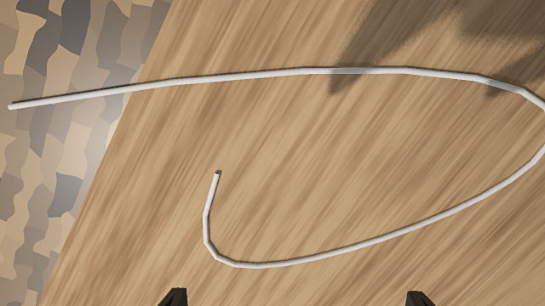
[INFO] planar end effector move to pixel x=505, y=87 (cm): right 10.5, up 4.6
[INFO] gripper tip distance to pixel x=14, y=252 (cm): 20.3
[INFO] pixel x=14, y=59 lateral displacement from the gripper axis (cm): left 13.3
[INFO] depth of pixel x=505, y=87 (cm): 18.6
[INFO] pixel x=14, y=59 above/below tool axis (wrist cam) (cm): up 5.8
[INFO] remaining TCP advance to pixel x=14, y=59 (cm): 9.9
